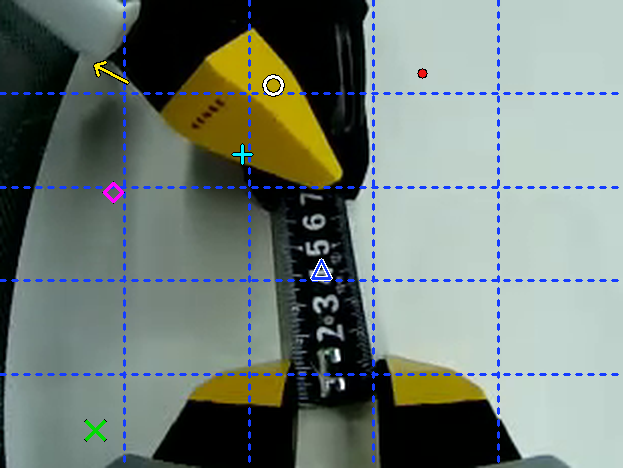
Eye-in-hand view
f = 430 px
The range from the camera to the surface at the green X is 13 centimetres.
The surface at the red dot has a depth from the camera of 19 centimetres.
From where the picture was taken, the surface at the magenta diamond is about 17 centimetres away.
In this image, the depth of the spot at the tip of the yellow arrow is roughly 21 centimetres.
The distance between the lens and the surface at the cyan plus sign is 11 centimetres.
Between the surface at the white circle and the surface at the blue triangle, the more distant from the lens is the surface at the blue triangle.
